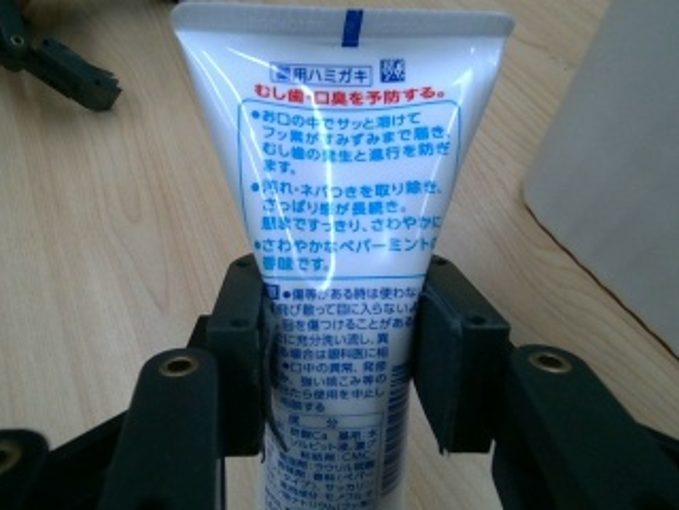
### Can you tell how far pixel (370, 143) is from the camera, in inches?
3.0 inches.

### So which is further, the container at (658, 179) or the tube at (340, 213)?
The container.

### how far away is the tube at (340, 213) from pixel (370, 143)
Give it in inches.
0.5 inches.

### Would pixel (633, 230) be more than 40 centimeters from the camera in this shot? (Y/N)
N.

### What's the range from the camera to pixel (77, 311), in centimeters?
18.7 centimeters.

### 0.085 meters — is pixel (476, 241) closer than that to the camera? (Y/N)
N.

